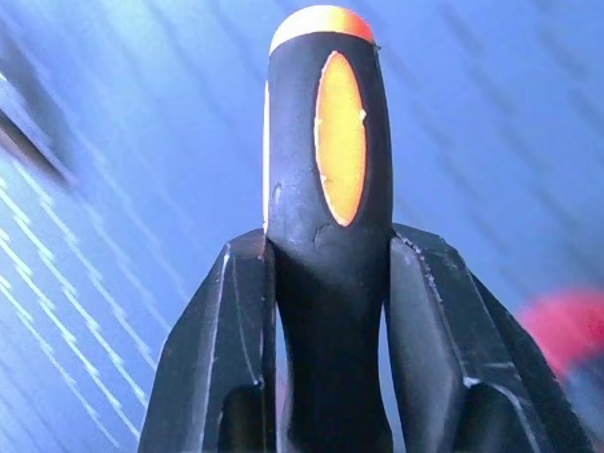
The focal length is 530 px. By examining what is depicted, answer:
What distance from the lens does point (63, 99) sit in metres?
0.265

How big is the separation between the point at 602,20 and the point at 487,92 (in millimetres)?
43

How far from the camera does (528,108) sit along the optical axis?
192 mm

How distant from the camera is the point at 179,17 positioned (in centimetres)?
22.5

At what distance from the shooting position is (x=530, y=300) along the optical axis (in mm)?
217

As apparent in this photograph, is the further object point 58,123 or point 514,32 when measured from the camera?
point 58,123

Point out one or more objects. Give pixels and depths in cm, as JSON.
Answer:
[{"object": "orange-and-black handle", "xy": [326, 211], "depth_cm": 9.1}]

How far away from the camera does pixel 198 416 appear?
0.060 meters

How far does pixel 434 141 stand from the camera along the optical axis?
0.685ft

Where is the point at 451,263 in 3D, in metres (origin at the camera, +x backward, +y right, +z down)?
(-0.083, 0.023, 0.006)

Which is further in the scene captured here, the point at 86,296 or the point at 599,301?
the point at 86,296

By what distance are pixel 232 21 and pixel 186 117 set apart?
0.051m

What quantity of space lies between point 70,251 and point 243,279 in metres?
0.257

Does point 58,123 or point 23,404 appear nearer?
point 58,123

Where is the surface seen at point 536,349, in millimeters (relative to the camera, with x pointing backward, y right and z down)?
(-70, 30, 16)

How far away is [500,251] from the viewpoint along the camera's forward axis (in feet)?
0.703

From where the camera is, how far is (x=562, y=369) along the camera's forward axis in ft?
0.730

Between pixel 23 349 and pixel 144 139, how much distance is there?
198 mm
